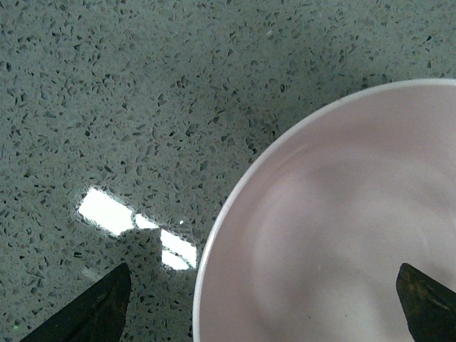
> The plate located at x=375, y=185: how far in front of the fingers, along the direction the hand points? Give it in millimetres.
Close to 39 millimetres.
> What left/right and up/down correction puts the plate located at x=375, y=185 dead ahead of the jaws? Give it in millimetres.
It needs 50 millimetres right and 10 millimetres up.
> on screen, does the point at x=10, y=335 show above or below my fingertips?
In the photo, the point at x=10, y=335 is below the fingertips.
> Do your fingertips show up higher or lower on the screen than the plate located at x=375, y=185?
The fingertips are lower in the photo.
